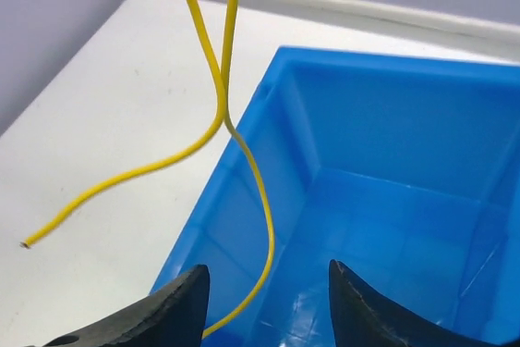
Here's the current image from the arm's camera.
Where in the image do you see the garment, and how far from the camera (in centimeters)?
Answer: Garment not found
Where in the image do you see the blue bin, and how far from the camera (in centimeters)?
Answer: column 427, row 120, 21.2 cm
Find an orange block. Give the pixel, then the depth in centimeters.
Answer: No orange block in view
